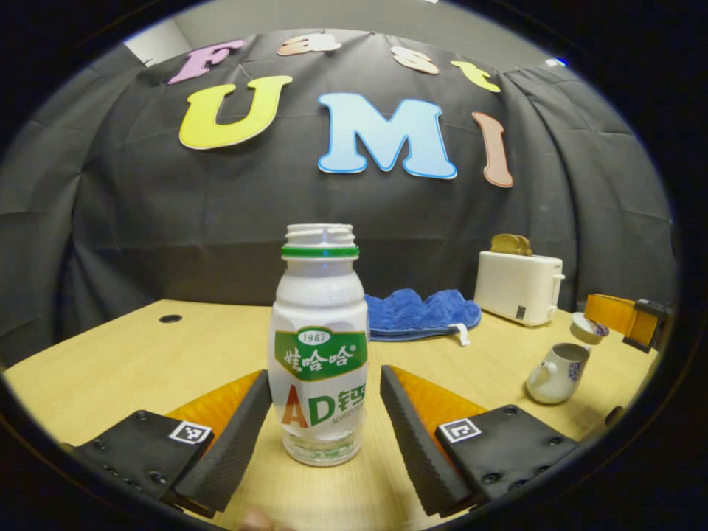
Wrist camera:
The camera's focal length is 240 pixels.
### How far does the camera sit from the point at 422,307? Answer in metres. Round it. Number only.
0.50

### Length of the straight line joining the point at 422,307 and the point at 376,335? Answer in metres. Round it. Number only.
0.14

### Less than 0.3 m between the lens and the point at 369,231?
no

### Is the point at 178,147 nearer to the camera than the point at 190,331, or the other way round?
point at 190,331

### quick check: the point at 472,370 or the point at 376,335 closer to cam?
point at 472,370

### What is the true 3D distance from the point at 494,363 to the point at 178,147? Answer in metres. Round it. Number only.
0.98

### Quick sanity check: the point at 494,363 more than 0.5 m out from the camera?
no

